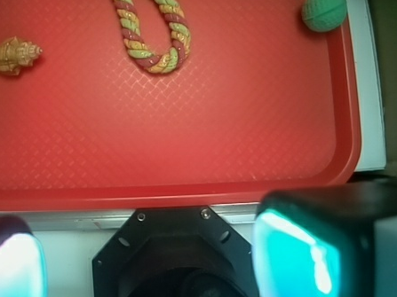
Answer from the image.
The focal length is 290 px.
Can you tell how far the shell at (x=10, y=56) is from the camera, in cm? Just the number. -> 22.7
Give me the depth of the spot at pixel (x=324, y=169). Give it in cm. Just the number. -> 30.3
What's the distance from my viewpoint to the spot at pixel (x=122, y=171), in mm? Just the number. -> 270
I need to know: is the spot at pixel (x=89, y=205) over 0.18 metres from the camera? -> yes
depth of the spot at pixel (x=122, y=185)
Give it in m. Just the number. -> 0.271
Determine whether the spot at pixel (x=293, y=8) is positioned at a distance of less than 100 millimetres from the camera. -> no
